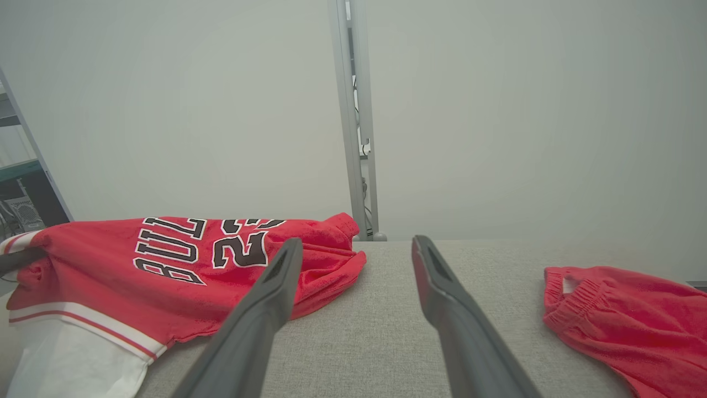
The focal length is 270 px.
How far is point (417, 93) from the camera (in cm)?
60.7
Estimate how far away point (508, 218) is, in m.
0.688
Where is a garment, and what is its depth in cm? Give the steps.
Position in the image: (166, 265)
Edge pixels: (180, 217), (188, 340)
Size in pixels = √((188 - 180)² + (340 - 217)²) = 123 px
Physical size ≈ 13.6 cm
Depth = focal length · physical size / size in pixels = 270 · 13.6 / 123 = 29.9 cm
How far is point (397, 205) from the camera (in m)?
0.726
